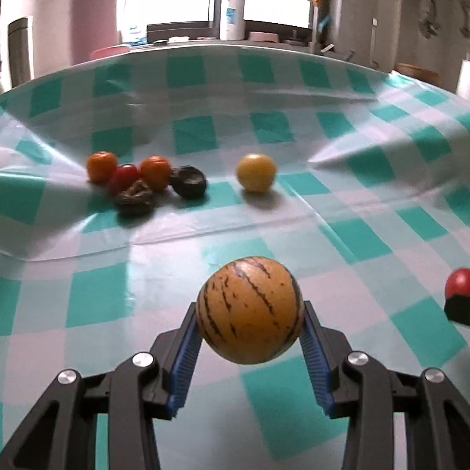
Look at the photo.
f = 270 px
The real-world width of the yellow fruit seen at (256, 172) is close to 4.4 cm.
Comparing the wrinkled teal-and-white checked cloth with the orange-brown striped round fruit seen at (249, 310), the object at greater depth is the wrinkled teal-and-white checked cloth.
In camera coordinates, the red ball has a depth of 12.4 cm.
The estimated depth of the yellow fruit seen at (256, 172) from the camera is 27.4 cm.
